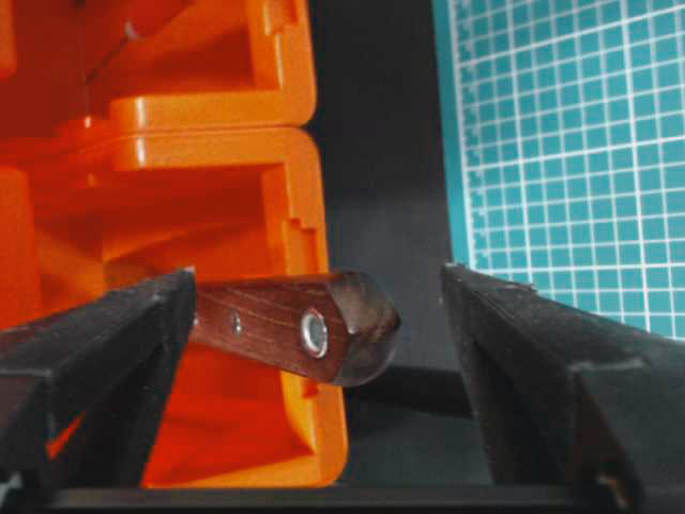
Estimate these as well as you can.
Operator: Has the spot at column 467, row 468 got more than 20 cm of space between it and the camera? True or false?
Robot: True
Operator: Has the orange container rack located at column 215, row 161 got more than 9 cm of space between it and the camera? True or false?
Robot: True
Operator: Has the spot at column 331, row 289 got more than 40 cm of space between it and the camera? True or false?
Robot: False
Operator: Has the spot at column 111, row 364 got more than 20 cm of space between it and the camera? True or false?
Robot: False
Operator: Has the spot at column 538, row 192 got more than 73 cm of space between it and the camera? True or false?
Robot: False
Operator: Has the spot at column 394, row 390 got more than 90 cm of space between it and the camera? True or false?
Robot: False
